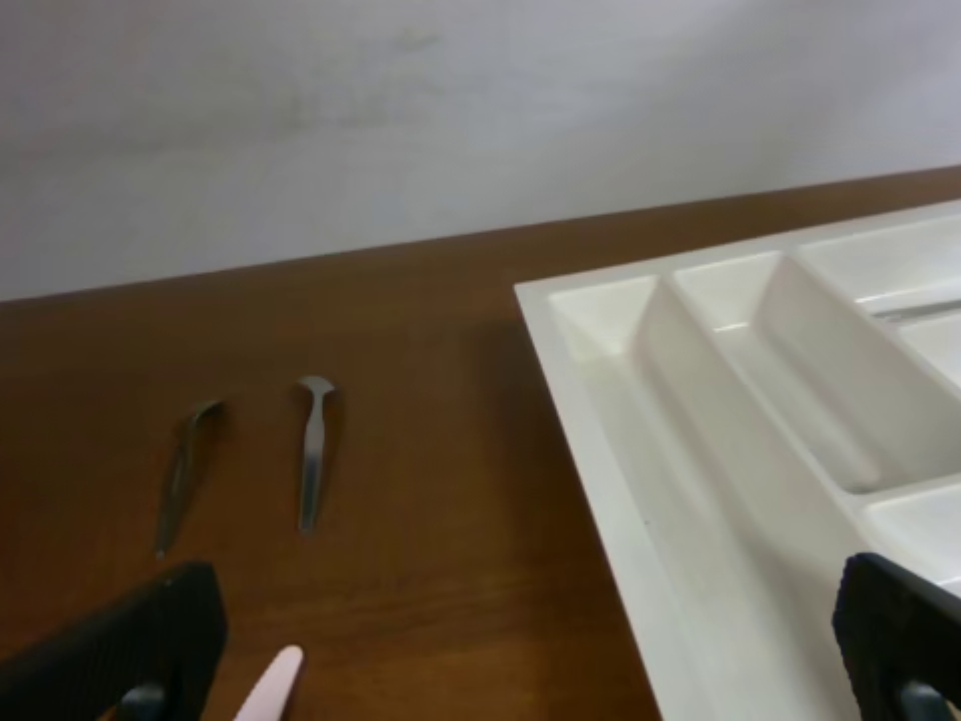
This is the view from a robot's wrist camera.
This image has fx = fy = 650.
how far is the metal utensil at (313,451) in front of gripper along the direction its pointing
0.24 metres
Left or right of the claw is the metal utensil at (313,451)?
left
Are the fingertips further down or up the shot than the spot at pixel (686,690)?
up
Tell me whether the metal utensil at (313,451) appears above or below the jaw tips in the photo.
above
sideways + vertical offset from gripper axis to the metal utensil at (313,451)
0.13 metres to the left and 0.14 metres down
